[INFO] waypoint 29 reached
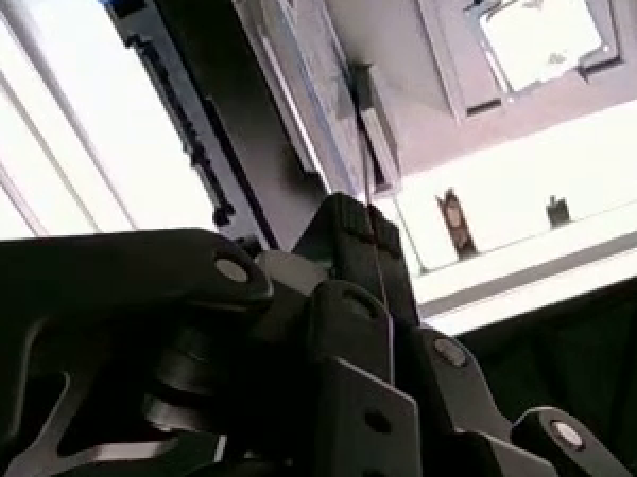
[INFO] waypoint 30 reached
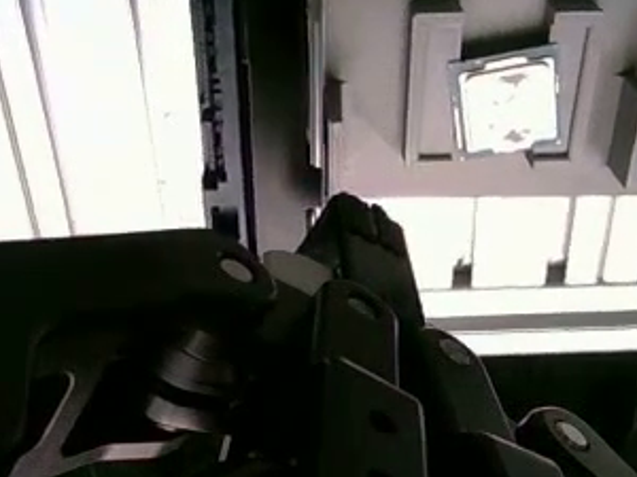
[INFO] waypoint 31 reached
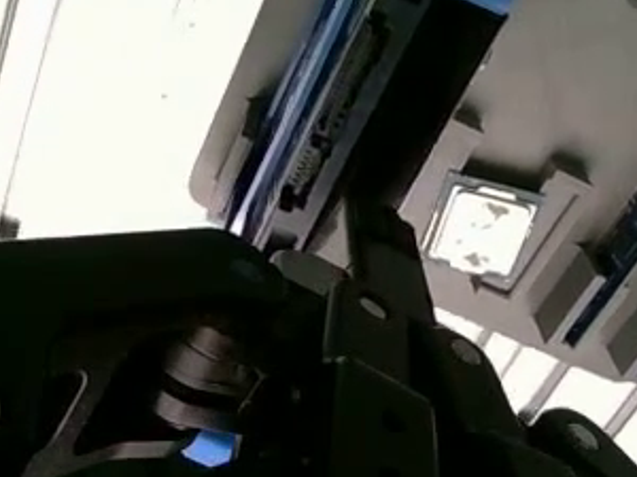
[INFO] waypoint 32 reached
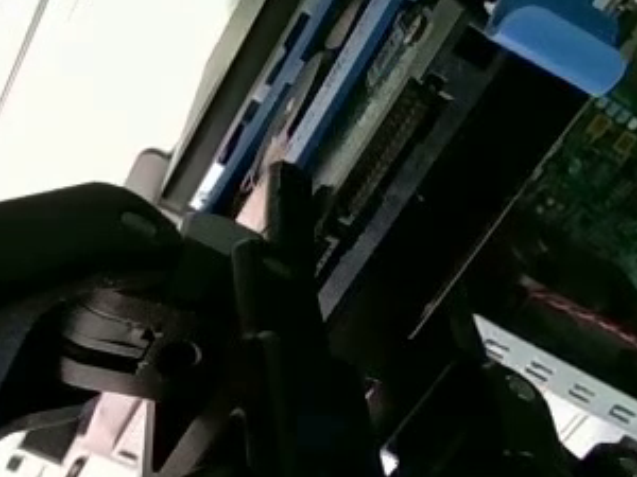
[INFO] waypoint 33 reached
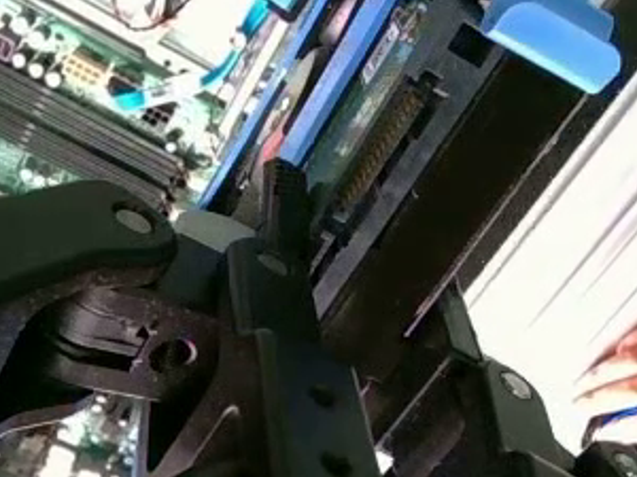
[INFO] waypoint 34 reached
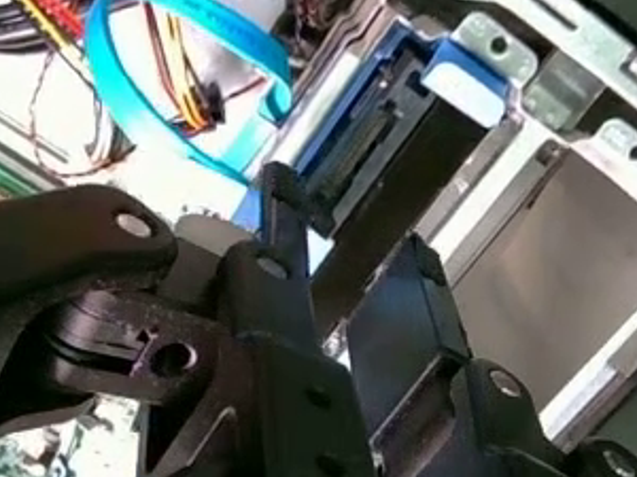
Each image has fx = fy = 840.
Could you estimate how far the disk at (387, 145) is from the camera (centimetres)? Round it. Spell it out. eighteen centimetres
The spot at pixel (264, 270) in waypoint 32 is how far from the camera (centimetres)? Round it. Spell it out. eleven centimetres
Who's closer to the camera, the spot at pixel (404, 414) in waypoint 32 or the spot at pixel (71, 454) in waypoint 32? the spot at pixel (404, 414) in waypoint 32
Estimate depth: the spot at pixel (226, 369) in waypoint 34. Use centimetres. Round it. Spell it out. ten centimetres
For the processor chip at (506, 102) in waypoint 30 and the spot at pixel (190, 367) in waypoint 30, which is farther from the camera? the processor chip at (506, 102) in waypoint 30
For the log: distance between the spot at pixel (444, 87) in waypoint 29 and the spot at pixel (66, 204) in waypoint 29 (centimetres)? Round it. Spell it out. sixteen centimetres
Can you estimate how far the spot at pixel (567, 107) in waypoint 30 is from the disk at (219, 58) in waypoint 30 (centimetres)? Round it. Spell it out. eighteen centimetres
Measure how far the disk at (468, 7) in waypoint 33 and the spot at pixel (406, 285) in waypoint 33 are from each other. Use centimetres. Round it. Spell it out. four centimetres
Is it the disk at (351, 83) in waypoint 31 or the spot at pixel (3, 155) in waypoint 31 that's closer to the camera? the disk at (351, 83) in waypoint 31
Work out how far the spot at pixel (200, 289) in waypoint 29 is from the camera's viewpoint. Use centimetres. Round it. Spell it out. eleven centimetres
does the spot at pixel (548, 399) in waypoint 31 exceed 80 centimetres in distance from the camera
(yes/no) no
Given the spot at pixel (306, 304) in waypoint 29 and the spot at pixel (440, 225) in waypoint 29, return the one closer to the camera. the spot at pixel (306, 304) in waypoint 29
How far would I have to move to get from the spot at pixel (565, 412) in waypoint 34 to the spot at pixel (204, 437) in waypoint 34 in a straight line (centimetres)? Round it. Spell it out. ten centimetres
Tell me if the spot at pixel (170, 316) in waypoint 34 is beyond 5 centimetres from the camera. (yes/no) yes
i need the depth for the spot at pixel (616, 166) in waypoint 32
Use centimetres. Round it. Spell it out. forty-seven centimetres
